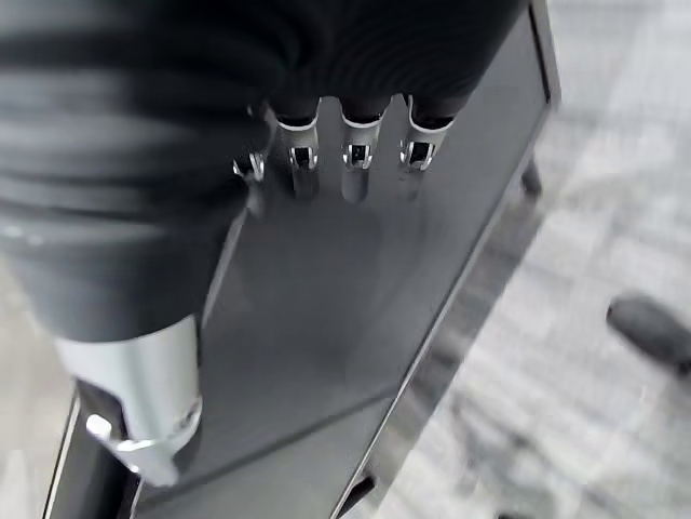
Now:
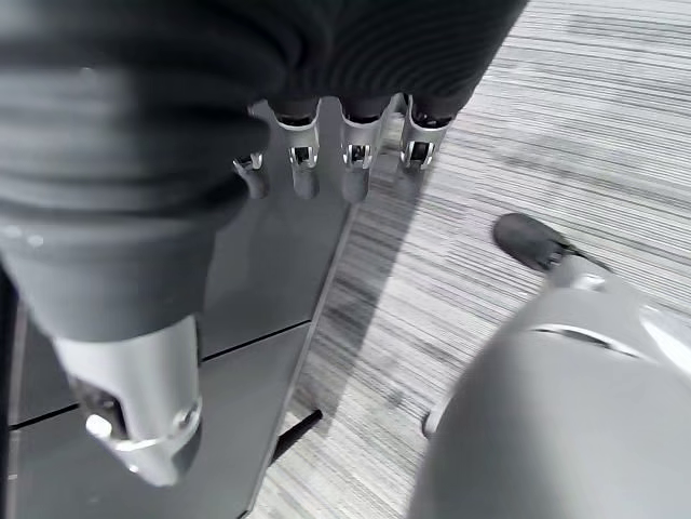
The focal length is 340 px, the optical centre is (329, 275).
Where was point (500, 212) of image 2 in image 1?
[619, 293]
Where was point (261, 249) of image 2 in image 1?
[380, 310]
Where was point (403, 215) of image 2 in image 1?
[496, 276]
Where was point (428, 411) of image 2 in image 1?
[507, 506]
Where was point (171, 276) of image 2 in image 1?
on the gripper
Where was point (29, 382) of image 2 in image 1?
hidden
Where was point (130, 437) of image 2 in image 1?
on the gripper
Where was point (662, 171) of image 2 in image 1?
out of view
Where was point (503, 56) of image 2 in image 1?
[632, 130]
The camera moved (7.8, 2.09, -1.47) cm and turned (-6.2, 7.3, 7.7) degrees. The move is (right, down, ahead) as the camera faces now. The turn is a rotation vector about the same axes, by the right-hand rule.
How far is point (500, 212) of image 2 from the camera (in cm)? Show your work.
Match in image 1: (619, 293)
Lens distortion: small
With the camera's turn undone = (619, 293) rotated by (6.2, -7.3, -7.7) degrees = (550, 223)
Parallax in x = 550 − 500 = 50 px
Pixels from centre = 550 − 329 = 221 px
Depth = (focal length × move right − pixels from centre × move ahead) ÷ parallax = (340 × 7.8 − 221 × (-1.47)) ÷ 50 = (2652 − (-324.87)) ÷ 50 = 2976.87 ÷ 50 = 59.5 cm
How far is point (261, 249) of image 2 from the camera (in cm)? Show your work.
Match in image 1: (380, 310)
Lens distortion: small
With the camera's turn undone = (380, 310) rotated by (6.2, -7.3, -7.7) degrees = (338, 269)
Parallax in x = 338 − 261 = 77 px
Pixels from centre = 338 − 329 = 9 px
Depth = (focal length × move right − pixels from centre × move ahead) ÷ parallax = (340 × 7.8 − 9 × (-1.47)) ÷ 77 = (2652 − (-13.23)) ÷ 77 = 2665.23 ÷ 77 = 34.6 cm
